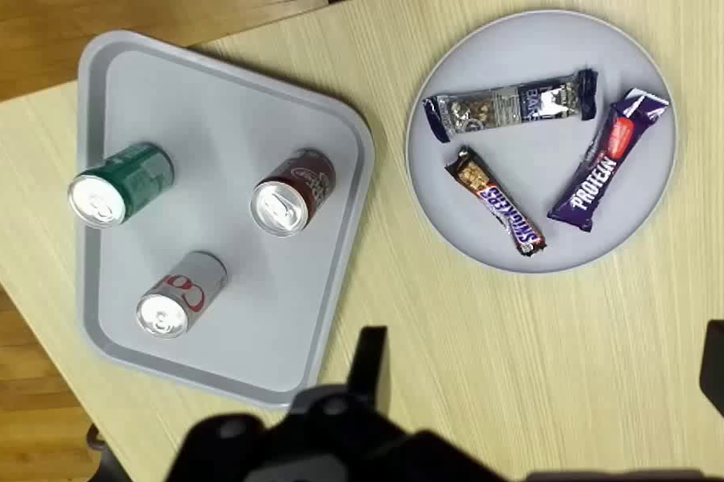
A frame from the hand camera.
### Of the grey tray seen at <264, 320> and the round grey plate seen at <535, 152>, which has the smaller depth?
The nearer one is the round grey plate.

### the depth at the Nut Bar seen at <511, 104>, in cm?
It's 55.1 centimetres away.

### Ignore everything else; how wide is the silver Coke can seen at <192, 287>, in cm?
Best guess: 5.2 centimetres.

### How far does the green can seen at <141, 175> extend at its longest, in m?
Looks like 0.111 metres.

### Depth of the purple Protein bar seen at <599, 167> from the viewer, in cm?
Depth: 56.2 centimetres.

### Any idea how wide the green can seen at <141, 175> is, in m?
Looks like 0.057 metres.

